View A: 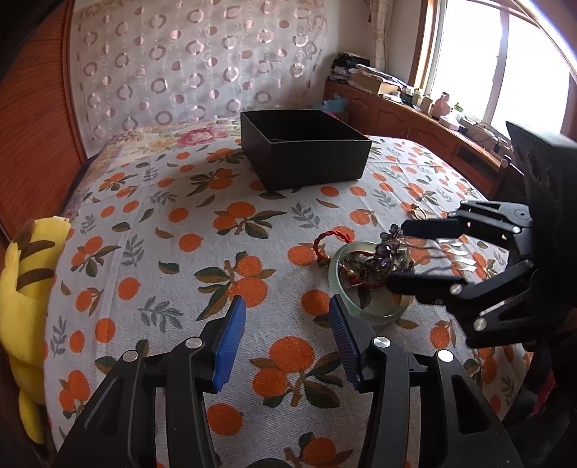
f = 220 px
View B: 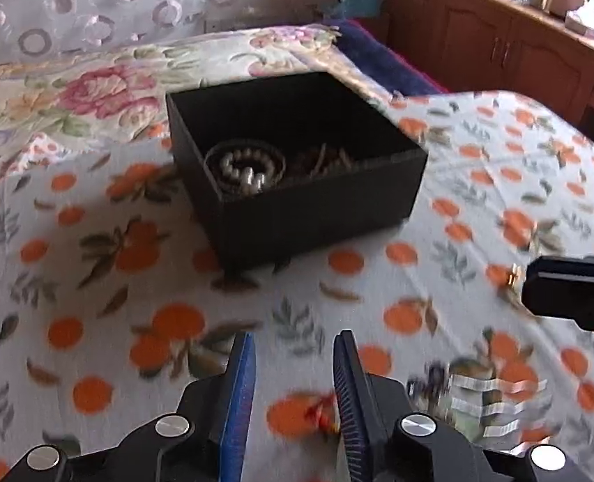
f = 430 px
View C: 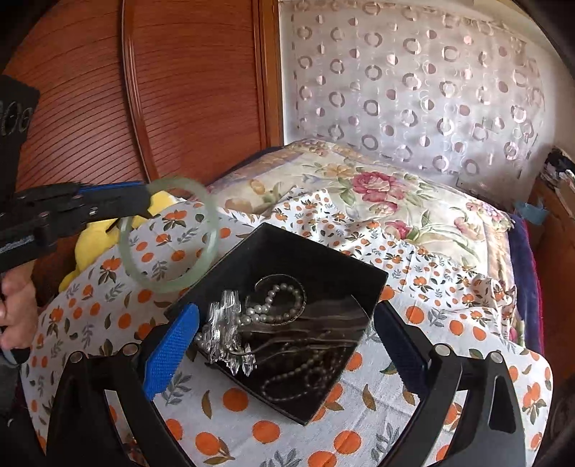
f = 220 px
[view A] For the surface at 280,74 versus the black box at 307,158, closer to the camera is the black box at 307,158.
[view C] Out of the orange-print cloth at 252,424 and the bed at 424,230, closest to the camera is the orange-print cloth.
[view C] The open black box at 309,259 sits 198 mm from the camera.
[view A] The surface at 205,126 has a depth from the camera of 1055 mm.
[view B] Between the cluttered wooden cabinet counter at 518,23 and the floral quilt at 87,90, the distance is 1402 mm.
